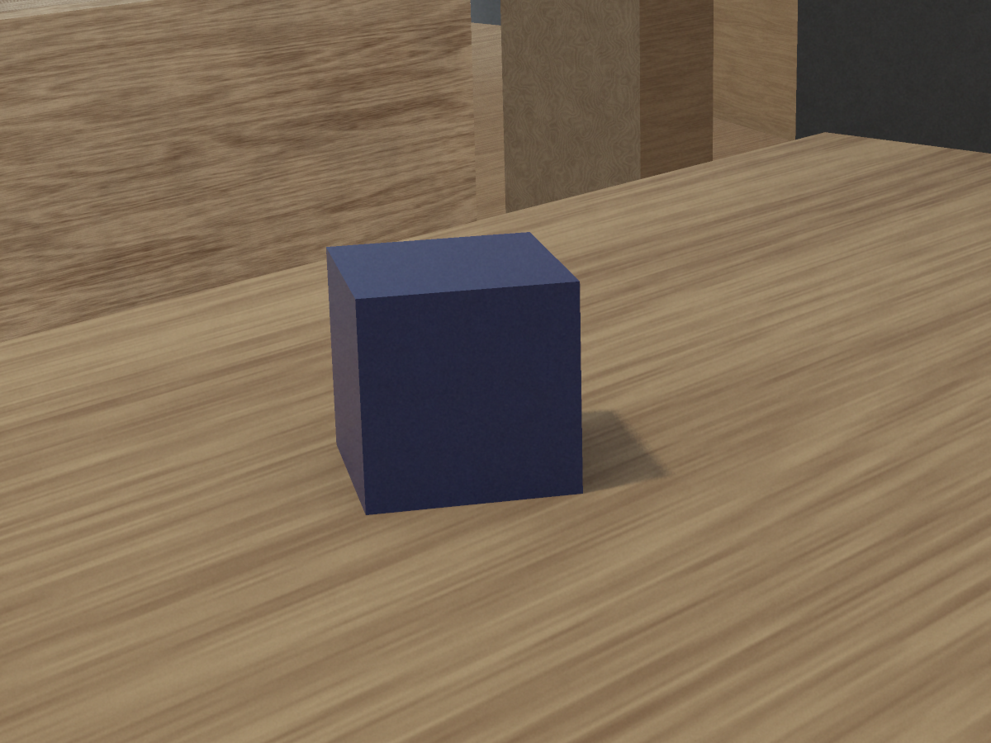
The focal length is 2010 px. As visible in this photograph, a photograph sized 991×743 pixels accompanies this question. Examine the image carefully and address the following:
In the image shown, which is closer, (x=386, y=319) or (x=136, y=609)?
(x=136, y=609)

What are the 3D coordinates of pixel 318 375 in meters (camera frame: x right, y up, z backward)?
(-0.037, -0.001, -0.419)

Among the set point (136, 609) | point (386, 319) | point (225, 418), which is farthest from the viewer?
point (225, 418)

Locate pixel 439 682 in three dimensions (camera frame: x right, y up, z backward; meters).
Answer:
(-0.008, -0.043, -0.279)

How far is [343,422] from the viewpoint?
1.190 feet

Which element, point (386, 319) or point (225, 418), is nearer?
point (386, 319)

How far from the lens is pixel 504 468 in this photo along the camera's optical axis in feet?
1.129

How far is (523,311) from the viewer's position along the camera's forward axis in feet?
1.105

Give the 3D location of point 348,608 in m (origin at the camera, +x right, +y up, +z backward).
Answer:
(-0.022, -0.036, -0.304)

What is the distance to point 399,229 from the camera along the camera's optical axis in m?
1.589

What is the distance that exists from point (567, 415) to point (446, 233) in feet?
0.668

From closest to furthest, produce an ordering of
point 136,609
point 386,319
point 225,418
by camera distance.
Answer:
point 136,609 → point 386,319 → point 225,418

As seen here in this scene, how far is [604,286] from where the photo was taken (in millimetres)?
482

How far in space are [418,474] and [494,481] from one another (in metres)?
0.013

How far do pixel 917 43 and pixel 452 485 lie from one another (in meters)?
0.346

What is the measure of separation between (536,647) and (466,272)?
0.081m

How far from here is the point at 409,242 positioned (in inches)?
14.47

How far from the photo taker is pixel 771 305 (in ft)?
1.518

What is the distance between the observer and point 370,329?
332mm

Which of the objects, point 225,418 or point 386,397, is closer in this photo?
point 386,397

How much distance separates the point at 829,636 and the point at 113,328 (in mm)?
221

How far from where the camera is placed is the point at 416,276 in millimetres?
343

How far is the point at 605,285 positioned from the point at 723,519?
156 mm
